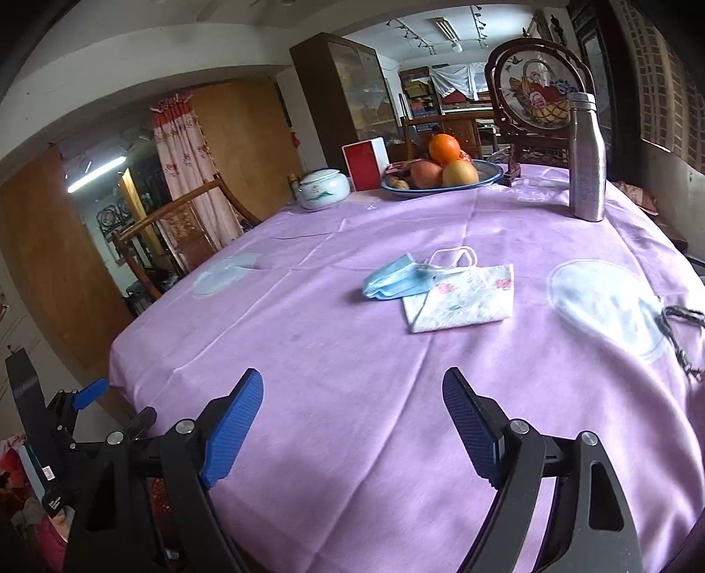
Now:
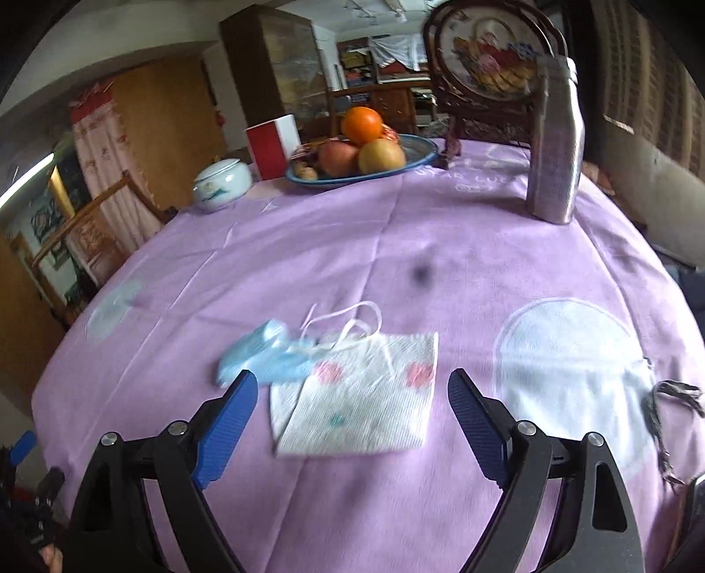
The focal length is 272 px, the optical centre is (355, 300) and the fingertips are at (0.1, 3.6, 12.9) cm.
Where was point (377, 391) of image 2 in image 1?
[479, 292]
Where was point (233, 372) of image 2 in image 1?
[377, 286]
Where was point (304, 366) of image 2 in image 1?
[428, 283]
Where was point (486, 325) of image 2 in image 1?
[542, 269]
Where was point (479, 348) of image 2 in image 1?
[538, 277]
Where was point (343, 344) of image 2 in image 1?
[454, 269]
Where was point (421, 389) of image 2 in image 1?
[506, 288]
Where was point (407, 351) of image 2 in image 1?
[494, 274]
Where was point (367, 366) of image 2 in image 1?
[470, 283]
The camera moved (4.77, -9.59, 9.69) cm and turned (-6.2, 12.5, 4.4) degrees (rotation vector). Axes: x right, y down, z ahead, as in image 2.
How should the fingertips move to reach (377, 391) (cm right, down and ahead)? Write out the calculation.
Same point in image 1: (479, 292)
Lens distortion: small
Without the rotation = (479, 292) rotated by (6.2, -12.5, -4.4) degrees = (412, 257)
Disparity in y = 257 − 391 = -134 px
Pixels from centre = 257 − 300 = -43 px
Depth = (focal length × move down − pixels from centre × move ahead) ÷ disparity = (272 × (-9.59) − (-43) × 9.69) ÷ (-134) = (-2608.48 − (-416.67)) ÷ (-134) = -2191.81 ÷ (-134) = 16.4 cm
Right of the camera ≈ 1.4 cm
Down from the camera ≈ 5.7 cm
Offset = (right, down, depth) − fingertips = (1.4, 5.7, 16.4) − (0.1, 3.6, 12.9) = (1.3, 2.1, 3.5) cm
Between the fingers? no
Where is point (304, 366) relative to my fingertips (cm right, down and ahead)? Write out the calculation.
Same point in image 1: (428, 283)
Lens distortion: small
Without the rotation = (428, 283) rotated by (6.2, -12.5, -4.4) degrees = (365, 251)
Disparity in y = 251 − 366 = -115 px
Pixels from centre = 251 − 300 = -49 px
Depth = (focal length × move down − pixels from centre × move ahead) ÷ disparity = (272 × (-9.59) − (-49) × 9.69) ÷ (-115) = (-2608.48 − (-474.81)) ÷ (-115) = -2133.67 ÷ (-115) = 18.6 cm
Right of the camera ≈ -3.6 cm
Down from the camera ≈ 4.7 cm
Offset = (right, down, depth) − fingertips = (-3.6, 4.7, 18.6) − (0.1, 3.6, 12.9) = (-3.7, 1.1, 5.7) cm
Between the fingers? no
